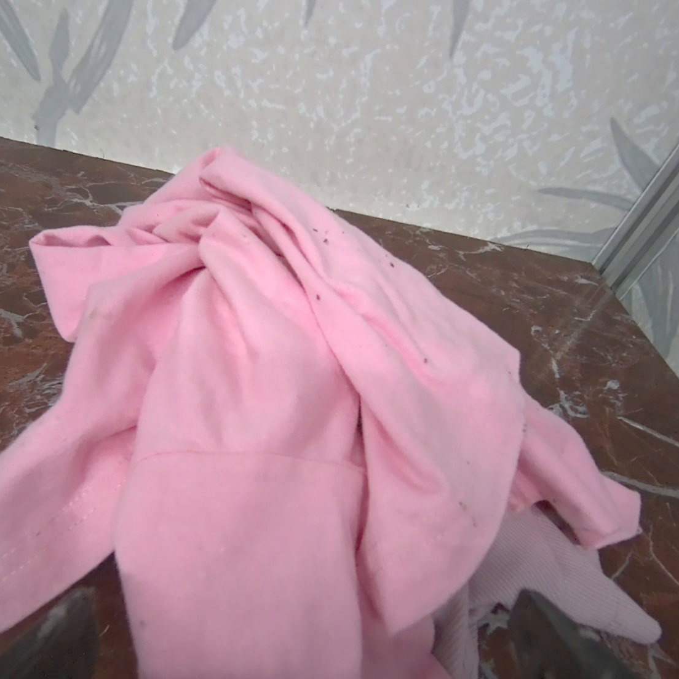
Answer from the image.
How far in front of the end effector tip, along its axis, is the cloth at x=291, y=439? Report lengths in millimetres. About 42 millimetres.
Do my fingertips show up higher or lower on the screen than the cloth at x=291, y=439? Lower.
